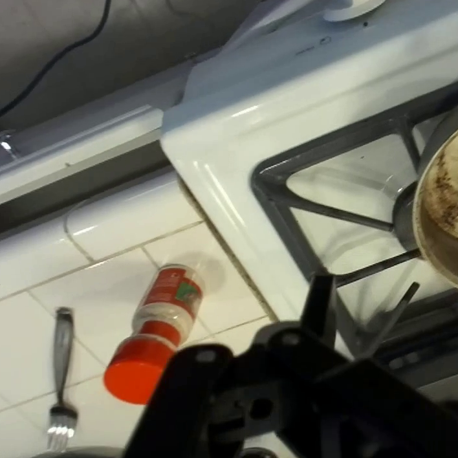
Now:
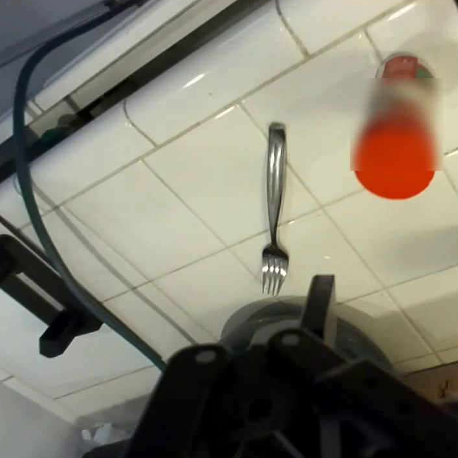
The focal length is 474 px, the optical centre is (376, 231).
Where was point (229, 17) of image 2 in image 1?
[24, 218]
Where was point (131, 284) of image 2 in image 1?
out of view
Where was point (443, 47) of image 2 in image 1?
[208, 262]
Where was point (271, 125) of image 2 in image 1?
[59, 309]
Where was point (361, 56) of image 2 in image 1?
[141, 264]
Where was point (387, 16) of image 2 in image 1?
[160, 239]
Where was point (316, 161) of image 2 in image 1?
[103, 336]
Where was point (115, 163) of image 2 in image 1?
out of view
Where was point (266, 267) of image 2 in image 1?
[53, 424]
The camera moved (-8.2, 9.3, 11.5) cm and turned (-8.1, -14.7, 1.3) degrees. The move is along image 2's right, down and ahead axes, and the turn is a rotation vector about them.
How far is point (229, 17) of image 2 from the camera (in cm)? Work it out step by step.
Same point in image 1: (24, 218)
Lens distortion: small
Corrected for the turn = (24, 218) rotated by (8.1, 14.7, -1.3) degrees = (182, 162)
Disparity in y = 162 - 17 = 145 px
Pixels from centre = 162 - 231 = -69 px
Depth = (focal length * move down - pixels from centre * move ahead) / disparity = (474 * 9.3 - (-69) * 11.5) / 145 = (4408.2 - (-793.5)) / 145 = 5201.7 / 145 = 35.9 cm
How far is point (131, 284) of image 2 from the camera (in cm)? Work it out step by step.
Same point in image 1: out of view, so can't triangulate
Depth ~ 50.9 cm
